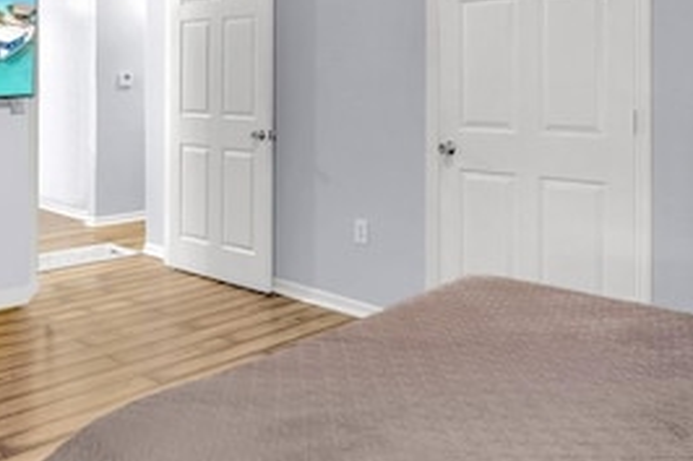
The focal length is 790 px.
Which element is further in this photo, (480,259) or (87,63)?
(87,63)

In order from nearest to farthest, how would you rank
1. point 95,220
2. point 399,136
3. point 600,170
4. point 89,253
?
point 600,170 → point 399,136 → point 89,253 → point 95,220

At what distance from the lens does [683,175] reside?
9.82 feet

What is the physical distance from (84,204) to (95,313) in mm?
3080

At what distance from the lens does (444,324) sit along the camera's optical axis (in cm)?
197

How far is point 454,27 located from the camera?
3583mm

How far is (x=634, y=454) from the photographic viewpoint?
52.7 inches

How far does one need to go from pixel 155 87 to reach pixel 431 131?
94.2 inches

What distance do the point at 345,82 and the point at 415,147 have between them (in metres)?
0.57

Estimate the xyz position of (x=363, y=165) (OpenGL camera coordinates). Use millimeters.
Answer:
(84, 358, -4101)

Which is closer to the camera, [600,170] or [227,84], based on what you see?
[600,170]

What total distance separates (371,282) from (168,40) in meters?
2.16

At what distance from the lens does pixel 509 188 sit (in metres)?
3.52

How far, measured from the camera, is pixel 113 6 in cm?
667

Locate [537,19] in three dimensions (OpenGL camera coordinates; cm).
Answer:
(82, 91, -330)

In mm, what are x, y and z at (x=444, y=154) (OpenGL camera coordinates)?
(457, 374, -3722)

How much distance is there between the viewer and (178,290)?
15.3ft

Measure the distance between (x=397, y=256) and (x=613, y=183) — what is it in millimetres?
1208

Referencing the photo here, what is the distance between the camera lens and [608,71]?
10.3 feet

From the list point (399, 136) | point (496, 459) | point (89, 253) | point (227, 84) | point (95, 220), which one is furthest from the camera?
point (95, 220)

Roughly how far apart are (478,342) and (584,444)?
0.50m

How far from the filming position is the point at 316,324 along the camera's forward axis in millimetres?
4100

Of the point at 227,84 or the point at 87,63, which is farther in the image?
the point at 87,63
